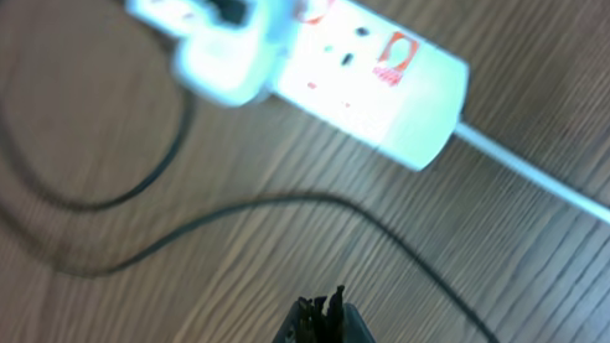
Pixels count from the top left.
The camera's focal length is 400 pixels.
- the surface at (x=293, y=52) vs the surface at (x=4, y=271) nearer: The surface at (x=293, y=52)
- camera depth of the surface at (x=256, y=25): 21.1 cm
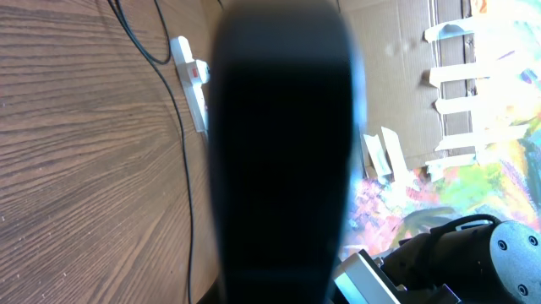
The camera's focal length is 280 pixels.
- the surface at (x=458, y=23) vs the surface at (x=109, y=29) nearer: The surface at (x=109, y=29)
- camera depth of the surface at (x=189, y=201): 50.5 cm
